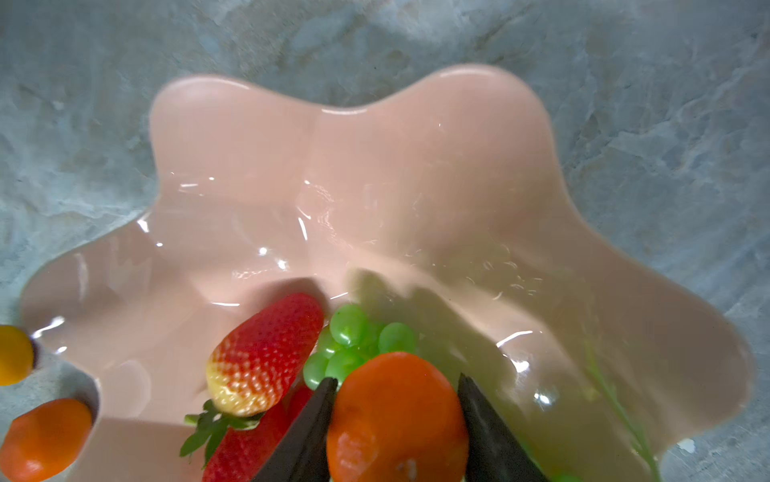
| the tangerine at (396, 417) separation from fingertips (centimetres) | 2.7 |
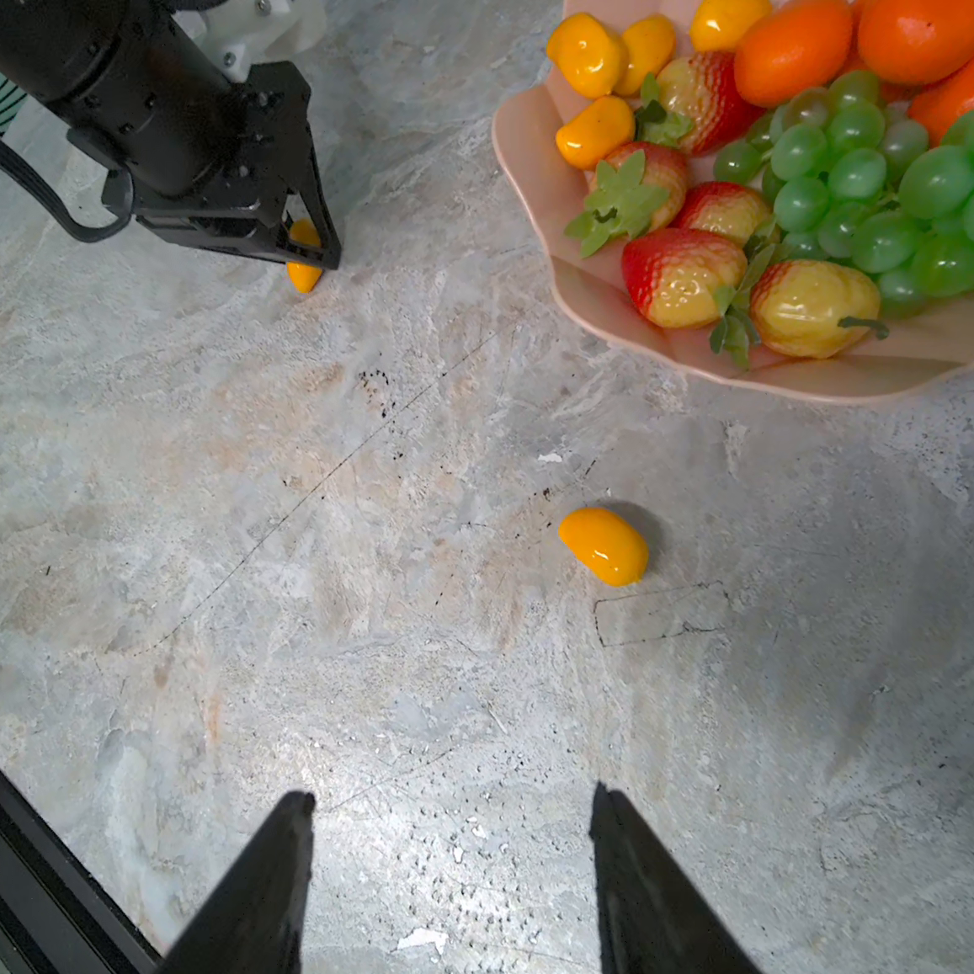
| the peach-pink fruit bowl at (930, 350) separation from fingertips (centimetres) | 22.1 |
